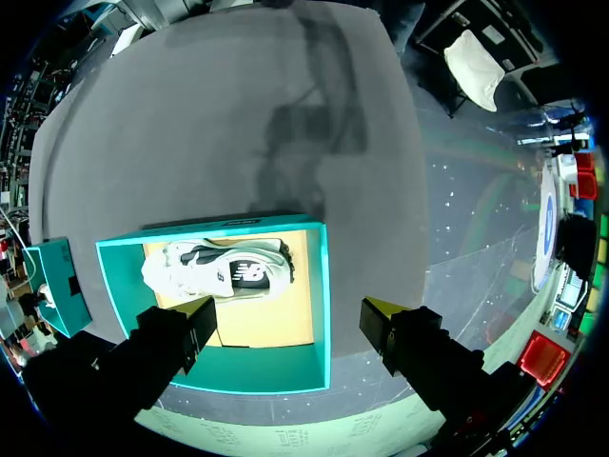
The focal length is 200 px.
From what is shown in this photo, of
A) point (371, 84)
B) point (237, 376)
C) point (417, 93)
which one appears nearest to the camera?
point (237, 376)

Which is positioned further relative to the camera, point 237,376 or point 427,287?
point 427,287

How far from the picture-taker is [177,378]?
26.6 centimetres

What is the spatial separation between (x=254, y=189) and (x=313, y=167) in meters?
0.116

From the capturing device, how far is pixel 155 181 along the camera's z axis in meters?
0.336

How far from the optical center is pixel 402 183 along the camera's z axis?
0.378 metres

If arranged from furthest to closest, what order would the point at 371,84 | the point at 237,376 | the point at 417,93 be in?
the point at 417,93
the point at 371,84
the point at 237,376

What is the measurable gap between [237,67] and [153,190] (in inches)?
12.52

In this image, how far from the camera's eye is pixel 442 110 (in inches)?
42.61

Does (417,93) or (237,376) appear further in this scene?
(417,93)

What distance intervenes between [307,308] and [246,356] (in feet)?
0.571

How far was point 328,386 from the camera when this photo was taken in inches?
10.74

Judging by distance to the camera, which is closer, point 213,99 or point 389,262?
point 213,99

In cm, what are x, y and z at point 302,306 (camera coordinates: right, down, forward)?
(1.0, 16.0, 39.0)

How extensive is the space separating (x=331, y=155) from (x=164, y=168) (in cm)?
33.8

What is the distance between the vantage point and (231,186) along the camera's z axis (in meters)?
0.352

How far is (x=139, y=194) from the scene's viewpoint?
13.22 inches

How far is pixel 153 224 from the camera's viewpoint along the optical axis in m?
0.347

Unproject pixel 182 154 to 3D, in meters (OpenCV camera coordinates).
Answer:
(-0.229, -0.145, 0.335)

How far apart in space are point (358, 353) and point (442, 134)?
1.543m

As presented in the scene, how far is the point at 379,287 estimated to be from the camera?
15.86 inches

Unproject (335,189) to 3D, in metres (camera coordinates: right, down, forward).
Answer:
(0.071, -0.071, 0.368)

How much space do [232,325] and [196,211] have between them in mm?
248
